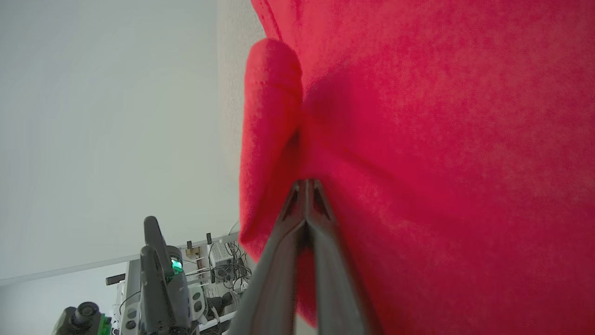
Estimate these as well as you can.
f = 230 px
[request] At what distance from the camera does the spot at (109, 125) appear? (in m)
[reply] 0.613
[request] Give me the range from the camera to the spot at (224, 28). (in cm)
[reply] 38.2
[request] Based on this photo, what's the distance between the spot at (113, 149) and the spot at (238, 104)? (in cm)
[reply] 54.1
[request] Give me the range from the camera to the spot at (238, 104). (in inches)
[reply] 13.0
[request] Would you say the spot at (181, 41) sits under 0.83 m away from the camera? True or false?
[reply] True.
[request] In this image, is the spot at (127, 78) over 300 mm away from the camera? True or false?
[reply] True.
